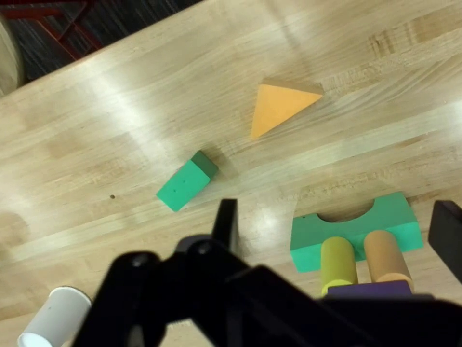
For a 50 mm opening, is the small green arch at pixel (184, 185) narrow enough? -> yes
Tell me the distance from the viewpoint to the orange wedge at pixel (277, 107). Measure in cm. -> 40.2 cm
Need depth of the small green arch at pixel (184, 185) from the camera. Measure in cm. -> 45.8 cm
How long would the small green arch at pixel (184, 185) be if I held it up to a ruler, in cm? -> 8.3 cm
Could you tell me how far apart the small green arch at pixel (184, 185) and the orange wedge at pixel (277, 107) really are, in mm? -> 160 mm
